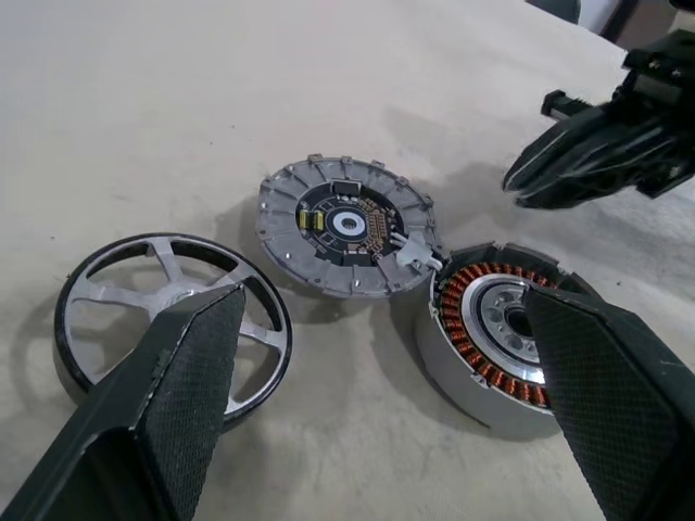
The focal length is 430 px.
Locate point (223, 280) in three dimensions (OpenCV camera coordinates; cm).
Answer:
(-5.4, 0.8, 18.7)

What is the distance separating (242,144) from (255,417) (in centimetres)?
17.1

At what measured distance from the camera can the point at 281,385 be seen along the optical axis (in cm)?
16.8

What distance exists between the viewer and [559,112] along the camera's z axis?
0.725ft

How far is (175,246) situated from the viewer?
18.1 cm

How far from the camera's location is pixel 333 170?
0.220m

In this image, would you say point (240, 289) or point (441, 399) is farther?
point (441, 399)

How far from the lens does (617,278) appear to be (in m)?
0.259

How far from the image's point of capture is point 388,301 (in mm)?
208

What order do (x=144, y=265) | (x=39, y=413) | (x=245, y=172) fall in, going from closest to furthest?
(x=39, y=413)
(x=144, y=265)
(x=245, y=172)

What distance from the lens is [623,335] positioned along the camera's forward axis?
2.75 inches

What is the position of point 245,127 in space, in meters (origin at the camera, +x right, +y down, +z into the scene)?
(-0.066, -0.088, 0.278)

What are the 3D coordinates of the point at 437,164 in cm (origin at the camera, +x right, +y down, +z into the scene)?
(6.1, -6.8, 29.6)

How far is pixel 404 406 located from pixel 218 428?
0.102 meters

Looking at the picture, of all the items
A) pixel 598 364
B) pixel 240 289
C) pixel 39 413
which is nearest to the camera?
pixel 598 364

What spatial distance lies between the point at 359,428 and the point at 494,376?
5.7cm

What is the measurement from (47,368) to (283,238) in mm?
101

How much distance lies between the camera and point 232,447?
15.0cm

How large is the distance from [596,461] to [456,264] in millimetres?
136

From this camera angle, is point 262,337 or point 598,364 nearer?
point 598,364

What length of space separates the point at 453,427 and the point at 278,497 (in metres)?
0.073

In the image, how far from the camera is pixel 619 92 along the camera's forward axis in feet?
0.625

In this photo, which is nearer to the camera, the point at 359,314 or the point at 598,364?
the point at 598,364
